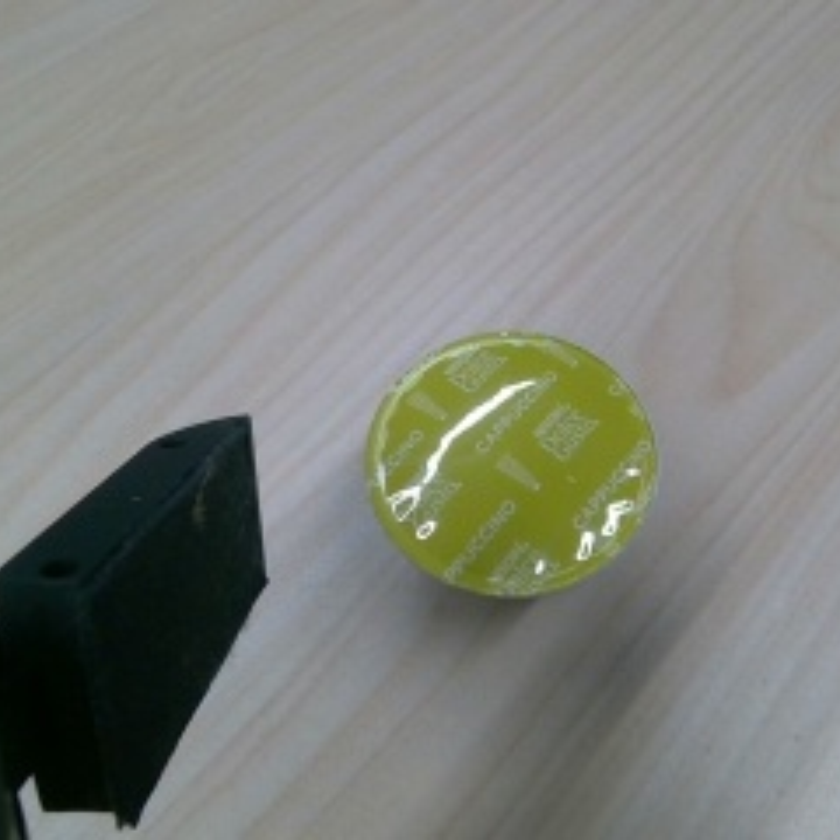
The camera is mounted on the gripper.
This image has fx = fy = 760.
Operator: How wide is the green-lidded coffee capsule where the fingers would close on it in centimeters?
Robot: The breadth of the green-lidded coffee capsule is about 5.2 centimetres.
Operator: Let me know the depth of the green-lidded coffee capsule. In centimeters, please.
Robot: From the look of it, the green-lidded coffee capsule is 13.9 centimetres from the camera.
